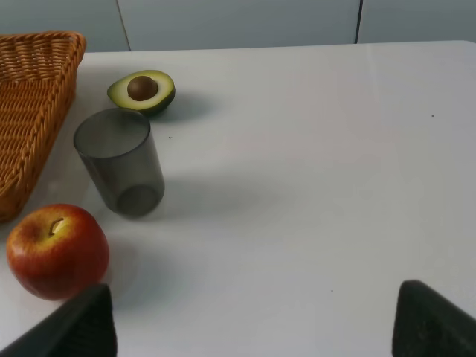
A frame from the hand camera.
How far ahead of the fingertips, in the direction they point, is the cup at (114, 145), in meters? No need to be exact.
0.30 m
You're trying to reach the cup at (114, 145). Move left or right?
Left
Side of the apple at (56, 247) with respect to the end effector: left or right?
Left
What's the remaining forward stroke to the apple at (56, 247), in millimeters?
218 mm
